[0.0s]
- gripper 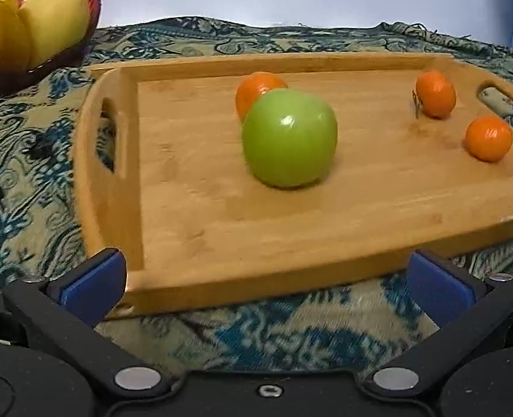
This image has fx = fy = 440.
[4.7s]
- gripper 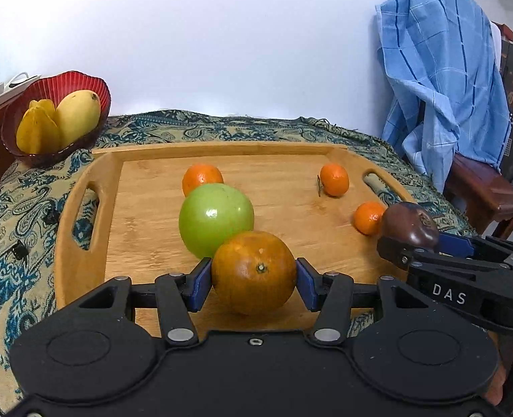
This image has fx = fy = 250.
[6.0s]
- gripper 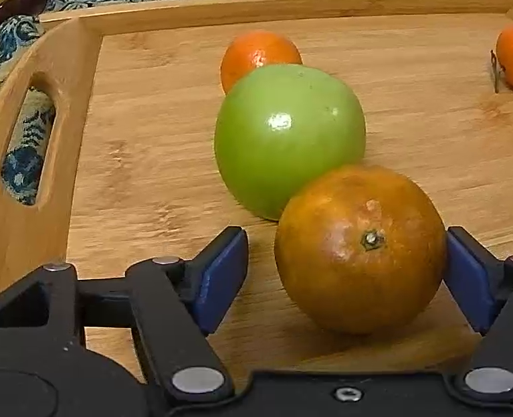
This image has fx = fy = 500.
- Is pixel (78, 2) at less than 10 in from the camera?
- no
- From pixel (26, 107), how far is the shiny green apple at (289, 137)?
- about 6.9 in
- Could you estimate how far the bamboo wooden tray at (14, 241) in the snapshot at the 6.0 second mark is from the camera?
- about 6.9 in
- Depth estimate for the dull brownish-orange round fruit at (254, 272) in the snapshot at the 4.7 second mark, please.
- about 5.1 in
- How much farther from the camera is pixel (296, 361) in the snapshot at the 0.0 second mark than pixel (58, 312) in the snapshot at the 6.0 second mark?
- 4.5 in
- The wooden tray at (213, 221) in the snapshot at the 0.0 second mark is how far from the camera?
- about 9.9 in
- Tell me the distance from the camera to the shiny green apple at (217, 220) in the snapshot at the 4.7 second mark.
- about 6.8 in
